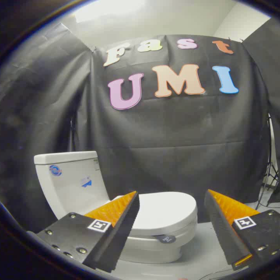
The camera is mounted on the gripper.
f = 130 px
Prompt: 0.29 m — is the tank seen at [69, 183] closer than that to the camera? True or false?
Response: false

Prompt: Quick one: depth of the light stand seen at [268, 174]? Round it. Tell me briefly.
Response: Depth: 0.56 m.

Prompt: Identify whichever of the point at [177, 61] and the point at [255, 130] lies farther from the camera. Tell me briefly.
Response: The more distant is the point at [177, 61].

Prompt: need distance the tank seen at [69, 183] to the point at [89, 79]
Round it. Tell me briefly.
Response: They're about 0.97 m apart.

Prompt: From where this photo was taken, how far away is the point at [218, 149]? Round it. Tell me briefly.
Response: Roughly 0.67 m.

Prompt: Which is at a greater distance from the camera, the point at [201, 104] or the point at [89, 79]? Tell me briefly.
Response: That would be the point at [89, 79].

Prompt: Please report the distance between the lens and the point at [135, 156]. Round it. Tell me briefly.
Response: Maybe 0.84 m.

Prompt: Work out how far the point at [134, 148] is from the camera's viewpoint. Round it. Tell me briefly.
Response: Around 0.85 m.

